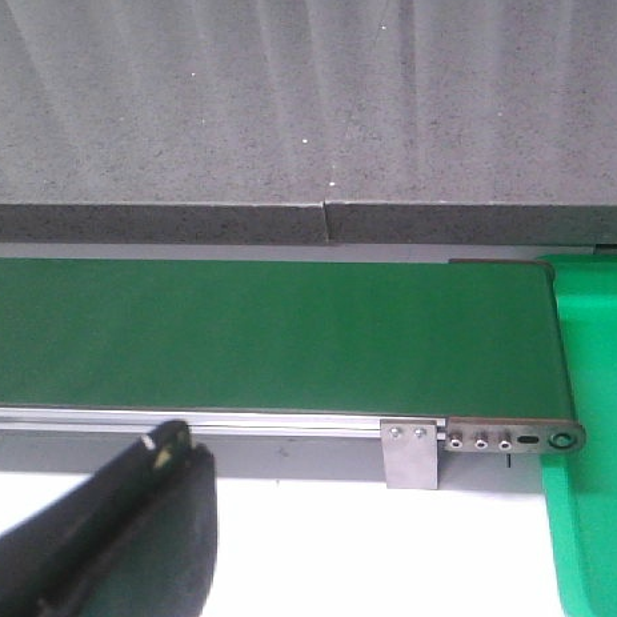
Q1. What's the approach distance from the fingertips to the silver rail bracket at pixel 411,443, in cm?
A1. 23.9 cm.

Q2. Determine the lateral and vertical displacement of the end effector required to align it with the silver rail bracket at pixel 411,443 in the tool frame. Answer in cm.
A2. 0.1 cm left, 15.9 cm down.

